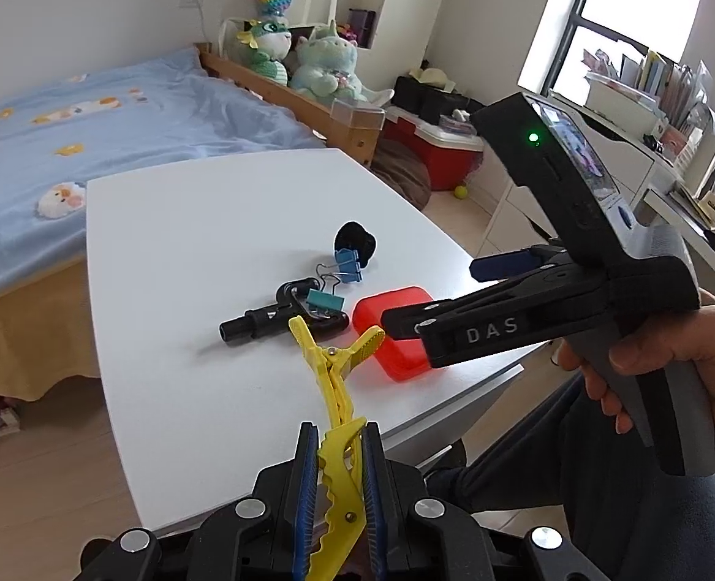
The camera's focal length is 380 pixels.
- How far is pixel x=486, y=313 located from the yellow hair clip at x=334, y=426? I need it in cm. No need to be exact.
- about 7 centimeters
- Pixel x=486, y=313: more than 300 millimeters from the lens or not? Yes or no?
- no
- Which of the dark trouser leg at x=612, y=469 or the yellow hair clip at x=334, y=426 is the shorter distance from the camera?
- the yellow hair clip
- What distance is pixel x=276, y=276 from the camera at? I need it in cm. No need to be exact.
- about 28 centimeters
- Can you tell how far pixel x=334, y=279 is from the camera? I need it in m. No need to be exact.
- about 0.30 meters
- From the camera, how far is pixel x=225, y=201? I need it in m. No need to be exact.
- about 0.35 meters
